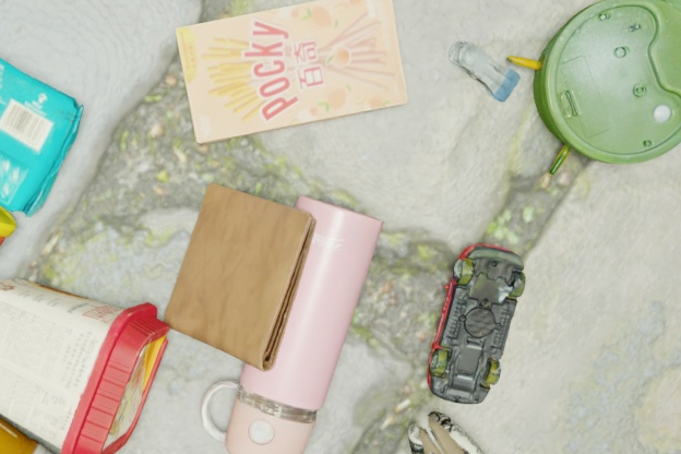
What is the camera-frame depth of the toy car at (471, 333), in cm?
74.4
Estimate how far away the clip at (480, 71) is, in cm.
73.3
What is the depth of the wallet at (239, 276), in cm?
71.9
